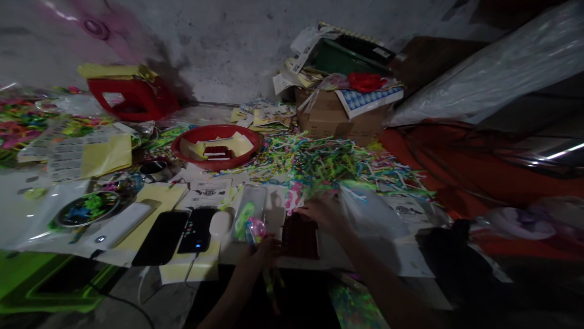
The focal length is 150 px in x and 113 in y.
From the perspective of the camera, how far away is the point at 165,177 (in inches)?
20.52

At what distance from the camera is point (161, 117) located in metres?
0.749

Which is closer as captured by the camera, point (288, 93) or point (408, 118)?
point (288, 93)

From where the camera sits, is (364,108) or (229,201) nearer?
(229,201)

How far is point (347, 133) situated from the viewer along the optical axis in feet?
2.512

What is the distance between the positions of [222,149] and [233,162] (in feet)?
0.403

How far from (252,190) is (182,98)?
1128mm

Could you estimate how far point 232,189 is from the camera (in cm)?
53.8

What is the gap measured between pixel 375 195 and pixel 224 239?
521 mm

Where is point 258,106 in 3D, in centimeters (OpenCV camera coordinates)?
(-19.5, -44.4, 84.2)

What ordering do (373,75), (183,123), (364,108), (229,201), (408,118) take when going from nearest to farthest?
(229,201) → (373,75) → (364,108) → (183,123) → (408,118)

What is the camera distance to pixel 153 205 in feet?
1.428

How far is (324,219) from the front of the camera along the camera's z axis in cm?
36.9

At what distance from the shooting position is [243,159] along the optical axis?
1.944 feet

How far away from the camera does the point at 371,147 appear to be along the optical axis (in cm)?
93.1

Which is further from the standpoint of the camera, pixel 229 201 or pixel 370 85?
pixel 370 85

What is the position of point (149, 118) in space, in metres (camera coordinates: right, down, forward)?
(-0.806, -0.350, 0.734)

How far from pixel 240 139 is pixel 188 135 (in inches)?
8.93

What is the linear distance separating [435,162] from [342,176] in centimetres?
51.6

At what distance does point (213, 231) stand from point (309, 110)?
26.95 inches

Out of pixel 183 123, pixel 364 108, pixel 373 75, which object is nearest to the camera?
pixel 373 75

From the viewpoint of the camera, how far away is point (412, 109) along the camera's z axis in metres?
0.988

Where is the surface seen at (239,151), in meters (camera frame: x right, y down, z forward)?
(-0.237, -0.081, 0.650)
